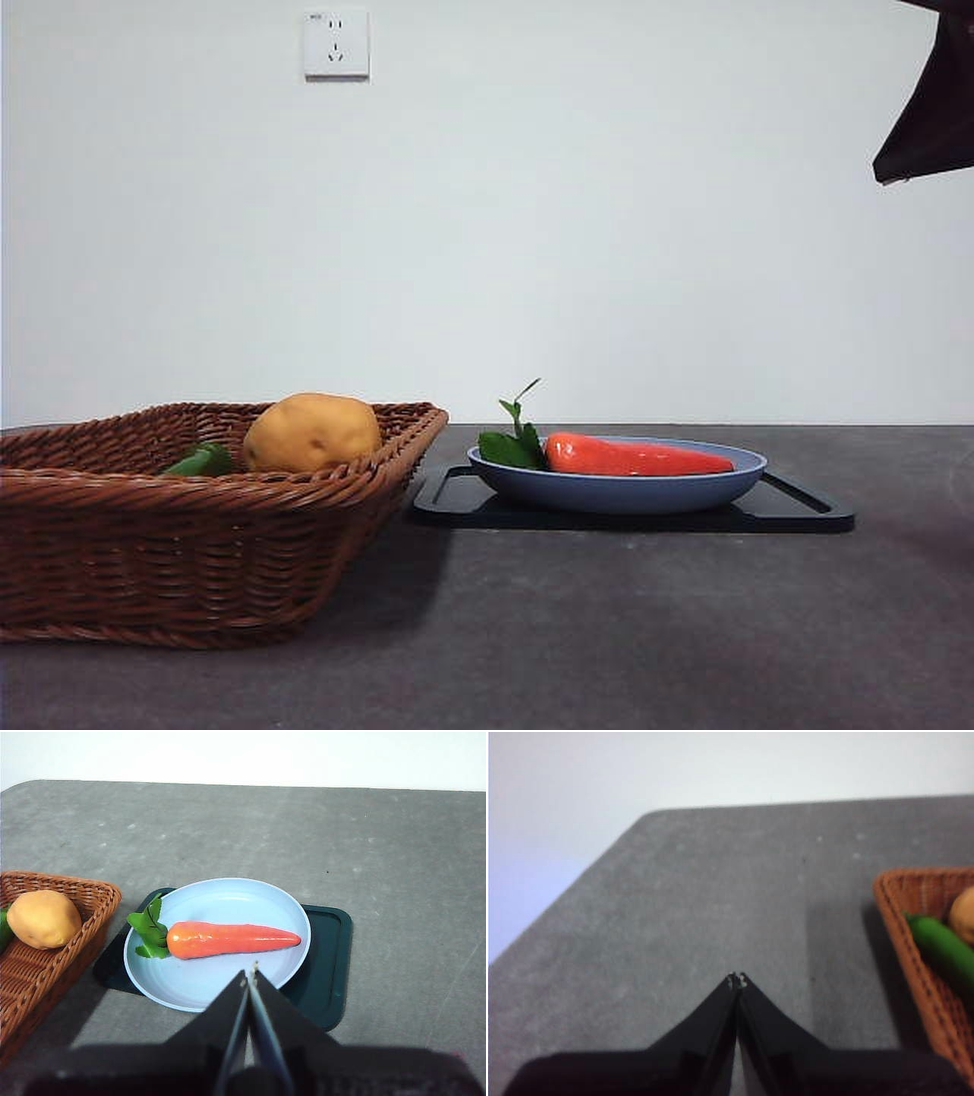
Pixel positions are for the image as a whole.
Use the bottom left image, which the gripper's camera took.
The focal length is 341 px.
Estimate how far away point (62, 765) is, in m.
0.833
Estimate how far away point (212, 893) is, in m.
0.437
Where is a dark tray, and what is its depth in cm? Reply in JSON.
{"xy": [328, 959], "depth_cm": 36.5}
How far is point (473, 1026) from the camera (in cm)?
30.2
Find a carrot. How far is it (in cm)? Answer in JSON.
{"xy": [231, 940], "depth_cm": 35.8}
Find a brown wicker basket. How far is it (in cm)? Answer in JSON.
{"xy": [91, 895], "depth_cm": 40.5}
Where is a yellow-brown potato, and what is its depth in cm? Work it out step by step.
Position in the image: (42, 918)
Edges: (22, 940), (66, 896)
Apparent span = √((66 - 22)² + (940 - 896)²) = 62 px
True span ≈ 6.4 cm
Depth = focal length · true span / apparent span = 341 · 6.4 / 62 = 35.2 cm
